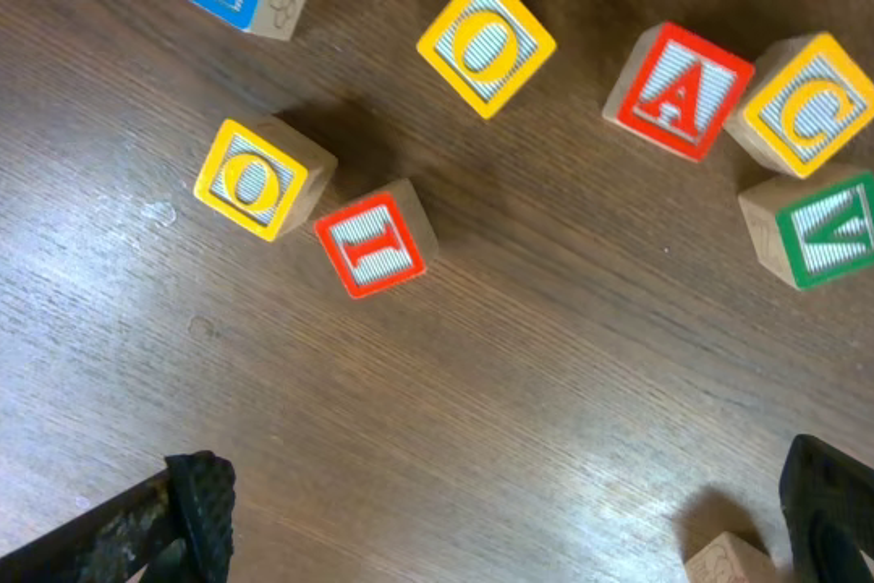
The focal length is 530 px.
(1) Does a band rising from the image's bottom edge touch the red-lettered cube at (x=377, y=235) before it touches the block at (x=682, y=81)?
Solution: yes
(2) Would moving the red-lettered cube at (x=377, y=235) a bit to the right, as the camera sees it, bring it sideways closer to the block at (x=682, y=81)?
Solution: yes
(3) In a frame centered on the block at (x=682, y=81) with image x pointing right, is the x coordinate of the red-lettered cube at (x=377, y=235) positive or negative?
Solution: negative
